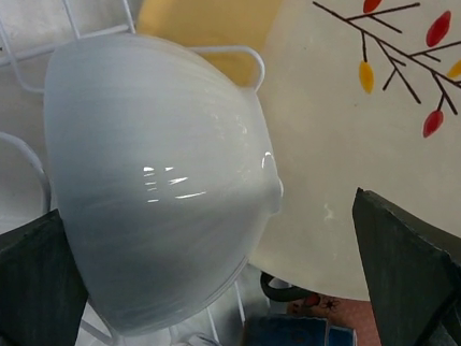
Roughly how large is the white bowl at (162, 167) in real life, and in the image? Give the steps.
Actual size ≈ 9.1 cm
Edge pixels: (128, 35), (199, 309)
Apparent size = √((199 - 128)² + (309 - 35)²) = 283 px
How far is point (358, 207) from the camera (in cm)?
14.9
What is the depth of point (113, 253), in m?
0.11
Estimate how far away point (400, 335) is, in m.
0.11
